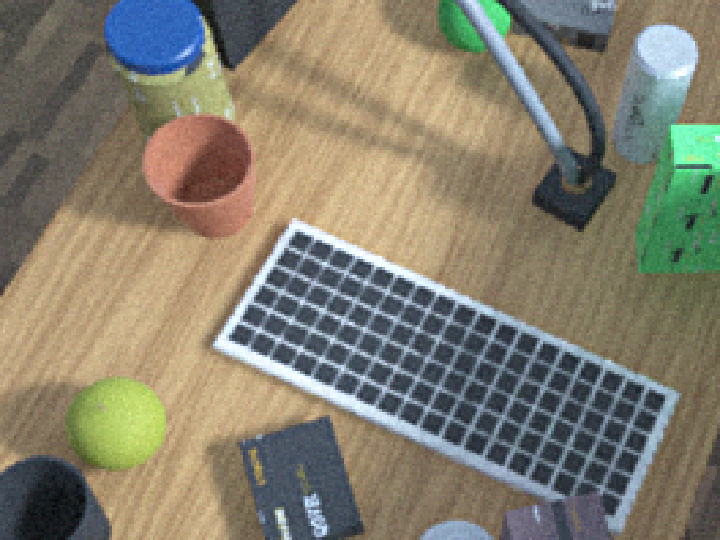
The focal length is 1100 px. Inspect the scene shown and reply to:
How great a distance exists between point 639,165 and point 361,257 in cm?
26.6

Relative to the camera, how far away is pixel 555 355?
882mm

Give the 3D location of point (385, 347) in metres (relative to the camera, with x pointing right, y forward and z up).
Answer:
(0.021, 0.896, -0.063)

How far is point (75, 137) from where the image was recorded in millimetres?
2129

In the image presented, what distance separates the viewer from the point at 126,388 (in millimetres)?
851

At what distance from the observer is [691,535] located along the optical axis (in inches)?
67.34

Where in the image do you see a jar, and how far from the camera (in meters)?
(165, 58), 0.895 meters

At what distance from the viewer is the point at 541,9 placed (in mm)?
1022

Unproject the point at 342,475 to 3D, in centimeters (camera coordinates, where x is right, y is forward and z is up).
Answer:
(-1.3, 84.1, -15.7)

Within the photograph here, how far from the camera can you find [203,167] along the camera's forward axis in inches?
38.62

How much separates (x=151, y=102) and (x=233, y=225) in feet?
0.375

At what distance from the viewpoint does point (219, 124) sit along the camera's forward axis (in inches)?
36.90

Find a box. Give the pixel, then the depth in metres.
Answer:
(571, 1), 1.025 metres

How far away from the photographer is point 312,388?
34.98 inches
